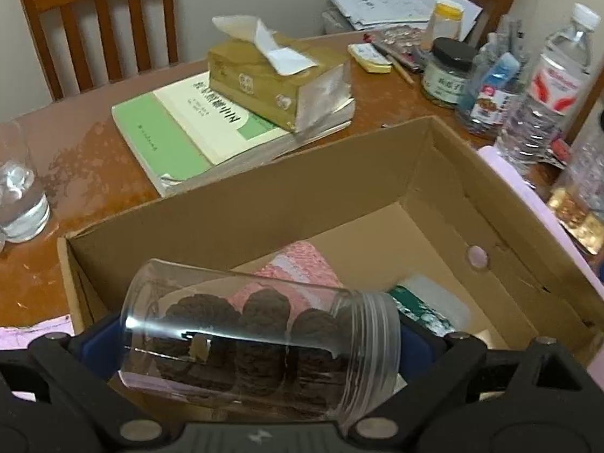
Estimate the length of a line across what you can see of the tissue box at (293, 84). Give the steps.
Actual size ≈ 15.8 cm
Edge pixels: (208, 62), (346, 99)
Size in the image = √((346 − 208)² + (99 − 62)²) = 143 px
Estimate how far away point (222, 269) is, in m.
0.313
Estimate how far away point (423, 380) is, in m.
0.074
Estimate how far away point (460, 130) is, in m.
0.466
